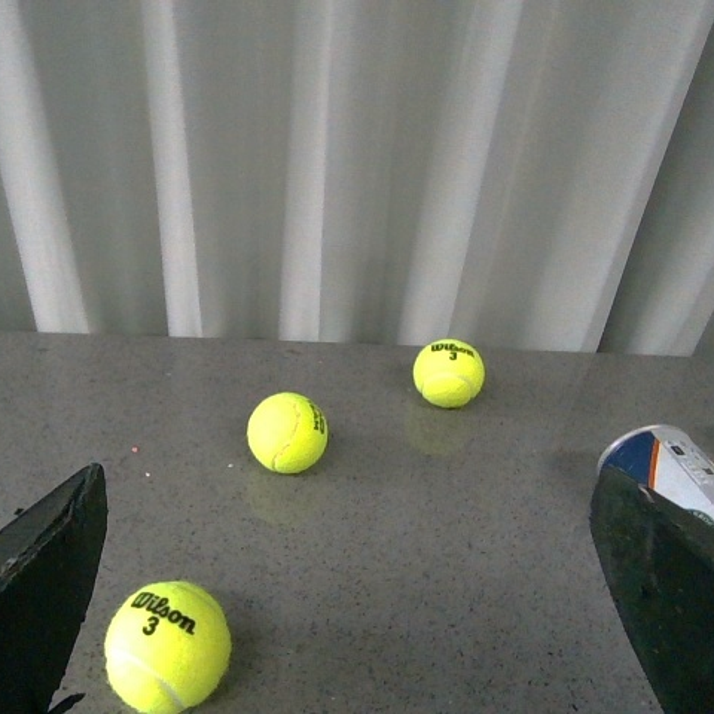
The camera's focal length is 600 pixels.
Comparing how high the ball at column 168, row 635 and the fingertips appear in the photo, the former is lower.
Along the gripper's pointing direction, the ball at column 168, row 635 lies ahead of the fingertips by 11.8 centimetres.
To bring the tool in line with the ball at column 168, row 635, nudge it left.
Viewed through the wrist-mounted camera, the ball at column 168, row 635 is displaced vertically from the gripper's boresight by 20.6 centimetres down.
